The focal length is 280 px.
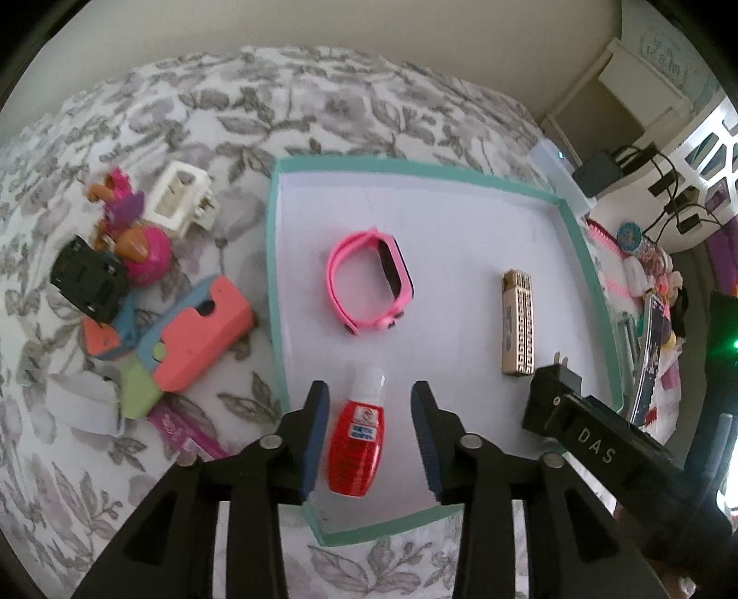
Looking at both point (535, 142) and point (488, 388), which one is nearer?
point (488, 388)

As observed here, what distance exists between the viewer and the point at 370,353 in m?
0.17

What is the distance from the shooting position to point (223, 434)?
0.455 ft

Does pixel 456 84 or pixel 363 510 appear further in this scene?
pixel 456 84

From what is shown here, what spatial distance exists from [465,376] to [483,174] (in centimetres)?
16.6

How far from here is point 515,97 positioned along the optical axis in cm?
37.2

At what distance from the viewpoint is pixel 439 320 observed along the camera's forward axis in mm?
187

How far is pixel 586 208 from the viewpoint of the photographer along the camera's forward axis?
0.27 meters

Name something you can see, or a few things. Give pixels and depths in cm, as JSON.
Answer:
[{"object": "teal-rimmed tray", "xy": [271, 294], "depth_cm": 13.8}, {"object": "red bottle", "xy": [354, 449], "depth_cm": 13.3}]

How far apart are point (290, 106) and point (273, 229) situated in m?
0.17

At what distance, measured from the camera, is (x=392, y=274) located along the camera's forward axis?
0.17 m

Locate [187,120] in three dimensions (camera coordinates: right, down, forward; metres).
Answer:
(-0.179, -0.196, 0.188)

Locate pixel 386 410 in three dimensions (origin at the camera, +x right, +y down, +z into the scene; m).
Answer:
(0.011, 0.056, 0.163)

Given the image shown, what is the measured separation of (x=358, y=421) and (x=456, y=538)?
4.96 inches

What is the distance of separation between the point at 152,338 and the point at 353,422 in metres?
0.12

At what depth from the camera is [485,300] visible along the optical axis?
20.2 centimetres

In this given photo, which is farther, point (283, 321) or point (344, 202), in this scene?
point (344, 202)

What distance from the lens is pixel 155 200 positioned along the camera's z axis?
0.445 ft
